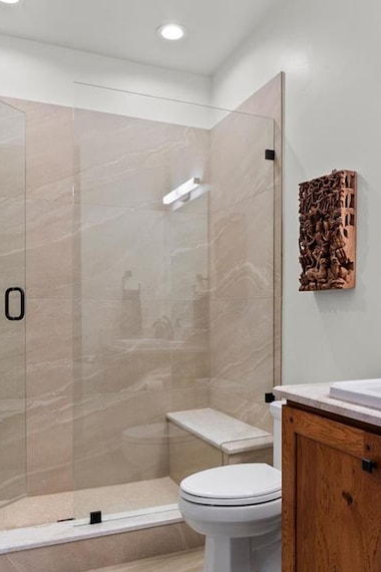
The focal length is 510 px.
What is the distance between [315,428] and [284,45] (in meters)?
2.07

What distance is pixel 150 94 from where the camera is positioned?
3387 mm

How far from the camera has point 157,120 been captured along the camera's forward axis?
2.84 metres

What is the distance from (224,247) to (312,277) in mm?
711

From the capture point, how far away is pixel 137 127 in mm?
2762

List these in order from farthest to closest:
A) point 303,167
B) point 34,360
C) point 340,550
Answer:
point 34,360 → point 303,167 → point 340,550

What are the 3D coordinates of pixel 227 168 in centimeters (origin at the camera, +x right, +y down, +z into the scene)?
(22, -68, 294)

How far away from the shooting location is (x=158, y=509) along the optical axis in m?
2.48

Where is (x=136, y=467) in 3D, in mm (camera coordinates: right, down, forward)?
(-287, 965, 2698)

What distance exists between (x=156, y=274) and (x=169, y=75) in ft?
4.95

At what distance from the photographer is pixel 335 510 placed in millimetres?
1353

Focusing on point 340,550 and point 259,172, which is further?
point 259,172

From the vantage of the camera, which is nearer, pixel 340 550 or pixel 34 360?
pixel 340 550

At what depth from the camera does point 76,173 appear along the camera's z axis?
266cm

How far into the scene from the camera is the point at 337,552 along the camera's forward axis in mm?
1341

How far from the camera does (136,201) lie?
107 inches

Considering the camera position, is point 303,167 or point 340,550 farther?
point 303,167

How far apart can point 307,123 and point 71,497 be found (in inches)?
94.8

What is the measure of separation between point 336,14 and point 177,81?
4.65 feet

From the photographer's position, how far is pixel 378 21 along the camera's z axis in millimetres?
2004

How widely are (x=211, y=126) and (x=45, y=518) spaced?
230cm

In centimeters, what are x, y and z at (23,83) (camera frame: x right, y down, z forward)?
(-100, -122, 308)

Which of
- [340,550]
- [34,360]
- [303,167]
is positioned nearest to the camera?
[340,550]
